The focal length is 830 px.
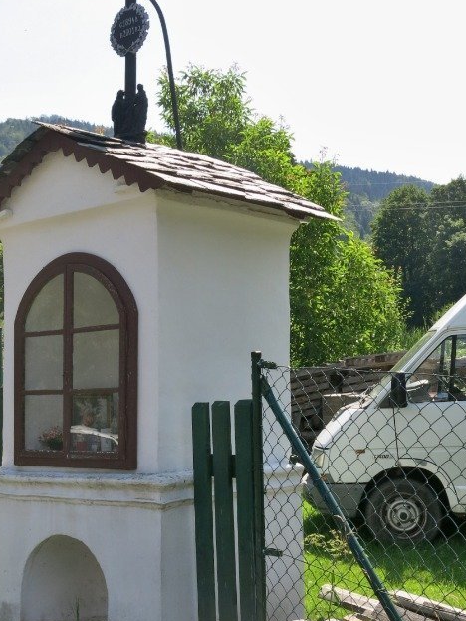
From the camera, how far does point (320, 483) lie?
3625 mm

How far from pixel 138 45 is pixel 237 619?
3.87 metres

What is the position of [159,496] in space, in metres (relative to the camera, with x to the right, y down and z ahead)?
(-0.40, 1.01, 4.45)

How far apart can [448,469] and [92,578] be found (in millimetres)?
4043

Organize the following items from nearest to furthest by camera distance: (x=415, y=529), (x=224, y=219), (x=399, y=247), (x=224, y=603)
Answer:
(x=224, y=603)
(x=224, y=219)
(x=415, y=529)
(x=399, y=247)

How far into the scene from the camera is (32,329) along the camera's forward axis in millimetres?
5505

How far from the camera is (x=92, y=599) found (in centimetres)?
570

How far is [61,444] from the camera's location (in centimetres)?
522

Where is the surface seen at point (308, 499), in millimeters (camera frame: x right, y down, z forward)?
(780, 1966, 8579)

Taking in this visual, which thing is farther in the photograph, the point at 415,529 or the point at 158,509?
the point at 415,529

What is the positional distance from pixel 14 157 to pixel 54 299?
968mm

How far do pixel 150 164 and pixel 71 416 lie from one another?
164cm

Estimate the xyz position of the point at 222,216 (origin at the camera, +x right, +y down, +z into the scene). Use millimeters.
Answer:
(-66, -577, 5143)

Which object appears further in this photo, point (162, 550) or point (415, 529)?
point (415, 529)

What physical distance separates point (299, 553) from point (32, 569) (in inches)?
67.5

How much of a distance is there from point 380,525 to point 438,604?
3.87m

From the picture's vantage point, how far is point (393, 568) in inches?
275

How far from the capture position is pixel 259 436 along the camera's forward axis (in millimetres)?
4103

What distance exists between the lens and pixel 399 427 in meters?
8.22

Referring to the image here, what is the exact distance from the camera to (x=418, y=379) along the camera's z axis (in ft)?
27.1

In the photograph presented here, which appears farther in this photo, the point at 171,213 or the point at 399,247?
the point at 399,247

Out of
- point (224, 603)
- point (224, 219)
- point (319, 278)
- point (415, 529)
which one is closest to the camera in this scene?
point (224, 603)

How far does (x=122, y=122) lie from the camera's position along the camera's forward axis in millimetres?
5884
